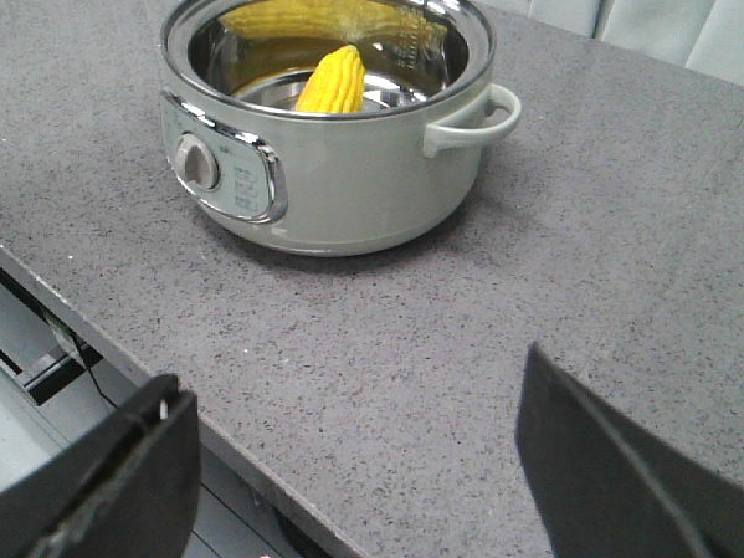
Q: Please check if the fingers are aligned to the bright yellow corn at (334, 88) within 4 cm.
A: yes
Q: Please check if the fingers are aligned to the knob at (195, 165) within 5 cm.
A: no
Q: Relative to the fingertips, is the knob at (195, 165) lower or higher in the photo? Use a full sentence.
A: The knob at (195, 165) is higher in the photo.
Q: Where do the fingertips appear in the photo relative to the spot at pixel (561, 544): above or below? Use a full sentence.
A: In the photo, the fingertips are above the spot at pixel (561, 544).
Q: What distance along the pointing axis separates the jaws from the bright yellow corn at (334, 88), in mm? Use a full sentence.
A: The gripper's remaining advance to be level with the bright yellow corn at (334, 88) is 389 mm.
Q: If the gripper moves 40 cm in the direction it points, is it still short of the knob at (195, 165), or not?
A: no
